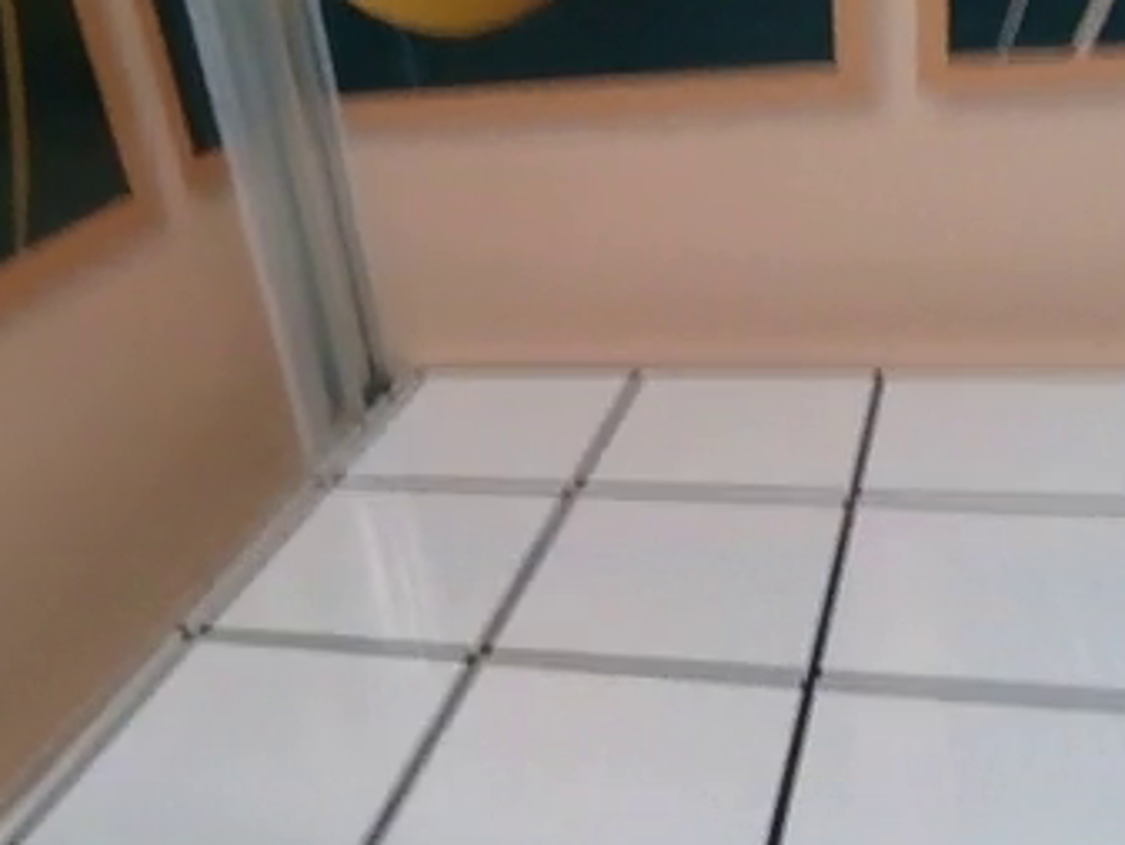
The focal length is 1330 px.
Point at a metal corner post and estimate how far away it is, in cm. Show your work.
Location: (272, 85)
Endpoints: (207, 94), (331, 65)
Apparent size = sqrt((331 - 207)^2 + (94 - 65)^2) = 127 px
True size ≈ 5.5 cm
Distance = focal length * true size / apparent size = 1330 * 5.5 / 127 = 57.6 cm
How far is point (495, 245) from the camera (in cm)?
59.2
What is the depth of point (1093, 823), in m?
0.307
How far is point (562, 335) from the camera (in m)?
0.606
